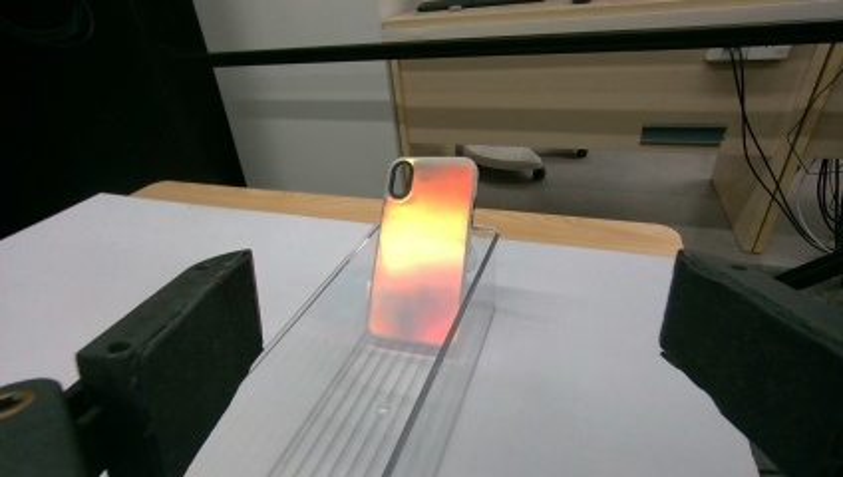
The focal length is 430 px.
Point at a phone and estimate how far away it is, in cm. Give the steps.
Location: (432, 183)
Edges: (409, 340), (437, 157)
Size in the image = sqrt((437 - 409)^2 + (340 - 157)^2) = 185 px
Actual size ≈ 14.2 cm
Depth = focal length * actual size / size in the image = 430 * 14.2 / 185 = 33.0 cm
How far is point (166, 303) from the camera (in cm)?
7.0
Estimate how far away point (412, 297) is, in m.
0.33
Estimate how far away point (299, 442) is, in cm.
26.7
